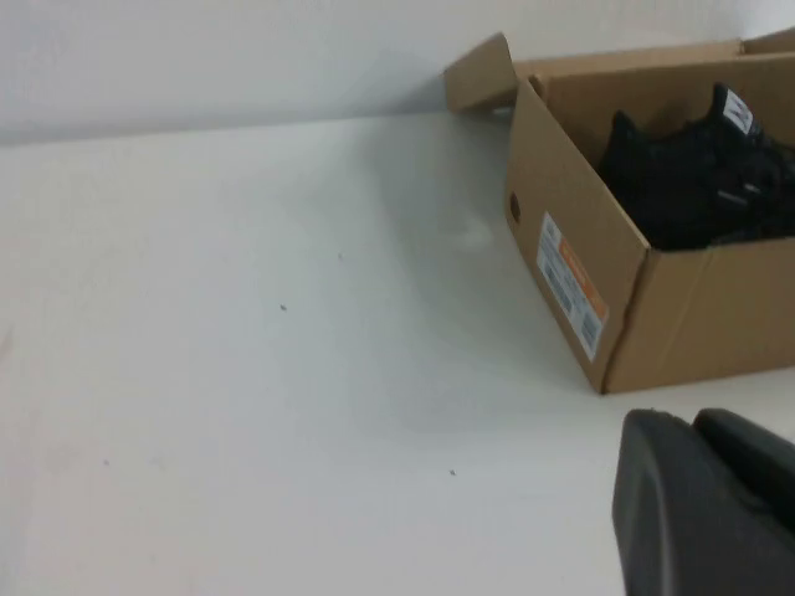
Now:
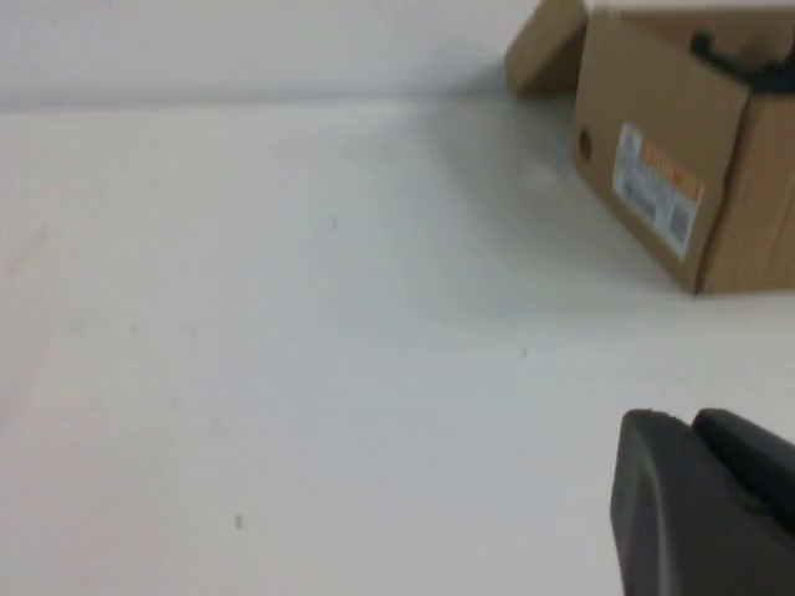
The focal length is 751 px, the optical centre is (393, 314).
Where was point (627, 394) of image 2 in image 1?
[535, 516]
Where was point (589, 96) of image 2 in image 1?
[518, 165]
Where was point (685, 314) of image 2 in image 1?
[591, 416]
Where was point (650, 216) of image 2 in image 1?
[567, 309]
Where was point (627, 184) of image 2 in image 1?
[549, 268]
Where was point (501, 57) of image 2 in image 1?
[440, 73]
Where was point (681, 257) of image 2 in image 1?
[590, 360]
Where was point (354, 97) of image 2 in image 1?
[296, 115]
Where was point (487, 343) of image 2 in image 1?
[418, 460]
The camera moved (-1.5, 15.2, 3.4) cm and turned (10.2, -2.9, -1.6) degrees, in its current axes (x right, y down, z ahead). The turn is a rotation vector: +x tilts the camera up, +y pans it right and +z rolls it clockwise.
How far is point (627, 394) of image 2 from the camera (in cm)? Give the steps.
In image 1: (535, 516)
Lens distortion: small
Without the rotation = (535, 516) rotated by (-10.2, 2.9, 1.6) degrees = (578, 676)
Shift in y = 676 − 394 = 282 px
Pixels from centre = 676 − 314 = 362 px
Depth = (focal length × move down − pixels from centre × move ahead) / shift = (751 × 15.2 − 362 × 3.4) / 282 = (11415.2 − 1230.8) / 282 = 10184.4 / 282 = 36.1 cm
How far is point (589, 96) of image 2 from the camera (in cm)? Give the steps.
In image 1: (518, 165)
Lens distortion: small
Without the rotation = (518, 165) rotated by (-10.2, 2.9, 1.6) degrees = (557, 304)
Shift in y = 304 − 96 = 208 px
Pixels from centre = 304 − 314 = -10 px
Depth = (focal length × move down − pixels from centre × move ahead) / shift = (751 × 15.2 − (-10) × 3.4) / 208 = (11415.2 − (-34)) / 208 = 11449.2 / 208 = 55.0 cm
